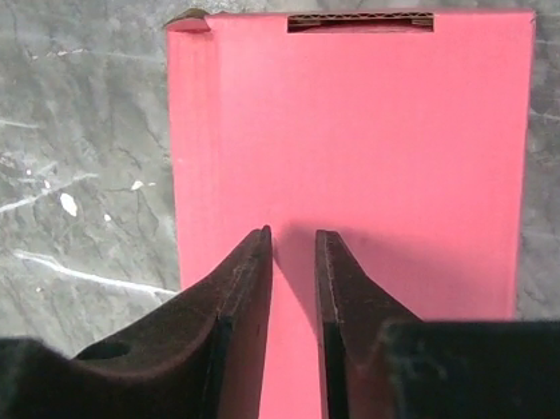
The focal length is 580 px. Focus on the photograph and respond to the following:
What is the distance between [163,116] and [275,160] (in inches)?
2.09

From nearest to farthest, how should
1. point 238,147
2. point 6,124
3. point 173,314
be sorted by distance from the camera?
point 173,314
point 238,147
point 6,124

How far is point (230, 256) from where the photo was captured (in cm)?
12.0

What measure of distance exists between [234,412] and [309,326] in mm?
75

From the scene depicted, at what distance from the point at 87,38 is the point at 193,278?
84mm

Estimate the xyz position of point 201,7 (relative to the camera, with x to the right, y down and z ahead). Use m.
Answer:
(-0.024, -0.061, 0.172)

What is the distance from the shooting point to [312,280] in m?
0.159

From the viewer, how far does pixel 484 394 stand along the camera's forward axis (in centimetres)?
3.1

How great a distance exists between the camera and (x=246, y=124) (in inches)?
5.93

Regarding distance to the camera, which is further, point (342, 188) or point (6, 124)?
point (6, 124)

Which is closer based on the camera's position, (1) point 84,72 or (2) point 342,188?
(2) point 342,188

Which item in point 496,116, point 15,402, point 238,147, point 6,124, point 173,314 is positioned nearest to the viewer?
point 15,402

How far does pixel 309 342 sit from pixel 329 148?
0.056 metres

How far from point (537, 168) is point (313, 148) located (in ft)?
0.208

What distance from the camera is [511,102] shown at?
12.9cm

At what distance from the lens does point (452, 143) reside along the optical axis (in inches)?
5.34

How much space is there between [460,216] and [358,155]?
29 mm

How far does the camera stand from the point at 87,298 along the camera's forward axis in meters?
0.216

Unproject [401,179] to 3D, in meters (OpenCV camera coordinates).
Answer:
(0.030, -0.008, 0.142)

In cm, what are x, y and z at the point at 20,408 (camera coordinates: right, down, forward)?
(-1.4, 1.1, 3.4)

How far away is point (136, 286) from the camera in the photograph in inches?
8.18

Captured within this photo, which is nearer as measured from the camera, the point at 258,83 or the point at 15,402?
the point at 15,402

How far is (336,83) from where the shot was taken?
0.140 metres
